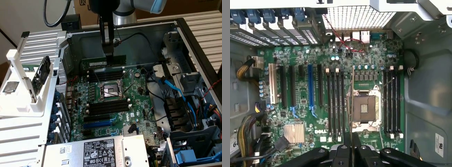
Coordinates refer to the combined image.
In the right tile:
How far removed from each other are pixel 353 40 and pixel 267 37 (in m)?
0.162

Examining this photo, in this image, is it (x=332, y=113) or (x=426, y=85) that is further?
(x=332, y=113)

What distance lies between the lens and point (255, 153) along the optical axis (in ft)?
0.860

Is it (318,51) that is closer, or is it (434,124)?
(434,124)

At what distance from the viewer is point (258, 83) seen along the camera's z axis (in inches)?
11.76

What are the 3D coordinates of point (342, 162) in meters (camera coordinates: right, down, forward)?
(0.001, 0.045, 0.079)

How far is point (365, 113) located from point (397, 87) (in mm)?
93

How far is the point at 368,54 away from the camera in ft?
1.001

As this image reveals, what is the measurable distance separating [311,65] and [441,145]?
0.269m

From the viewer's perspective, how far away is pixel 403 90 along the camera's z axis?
309 millimetres

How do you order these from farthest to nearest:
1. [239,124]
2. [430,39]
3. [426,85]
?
[239,124] → [426,85] → [430,39]

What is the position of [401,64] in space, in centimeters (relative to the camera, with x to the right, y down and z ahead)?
(13.8, -4.7, 30.6)

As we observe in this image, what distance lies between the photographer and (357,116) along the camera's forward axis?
31.0 centimetres

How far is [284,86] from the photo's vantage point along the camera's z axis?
0.303 m

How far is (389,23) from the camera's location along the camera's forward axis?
24.4cm

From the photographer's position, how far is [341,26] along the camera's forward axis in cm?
25.1
